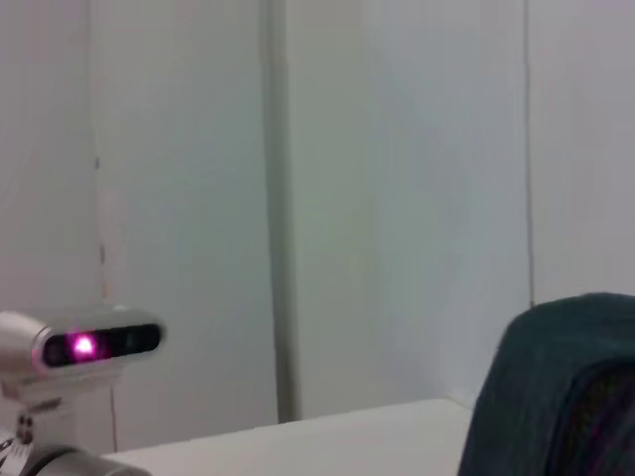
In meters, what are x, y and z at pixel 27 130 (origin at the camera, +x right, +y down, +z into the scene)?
(-0.600, -0.222, 1.228)

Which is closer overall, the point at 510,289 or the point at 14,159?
the point at 510,289

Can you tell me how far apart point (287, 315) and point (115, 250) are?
1.246 ft

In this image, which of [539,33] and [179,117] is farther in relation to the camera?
[179,117]

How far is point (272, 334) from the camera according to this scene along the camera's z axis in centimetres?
127.2

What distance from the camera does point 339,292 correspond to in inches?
40.38

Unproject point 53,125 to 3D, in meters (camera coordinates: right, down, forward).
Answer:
(-0.551, -0.234, 1.235)

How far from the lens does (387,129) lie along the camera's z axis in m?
0.837

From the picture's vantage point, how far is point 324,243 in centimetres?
107.5

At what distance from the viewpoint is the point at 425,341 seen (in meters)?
0.794

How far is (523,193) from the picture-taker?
23.51 inches

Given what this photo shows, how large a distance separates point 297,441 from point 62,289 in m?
0.765

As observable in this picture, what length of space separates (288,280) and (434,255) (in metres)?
0.549

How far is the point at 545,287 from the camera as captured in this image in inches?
22.91

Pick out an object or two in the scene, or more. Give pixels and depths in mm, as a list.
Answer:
- pale wall [397,197]: 826 mm

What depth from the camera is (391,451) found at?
2.115 feet

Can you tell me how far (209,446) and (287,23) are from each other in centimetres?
81.9

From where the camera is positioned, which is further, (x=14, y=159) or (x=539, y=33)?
(x=14, y=159)
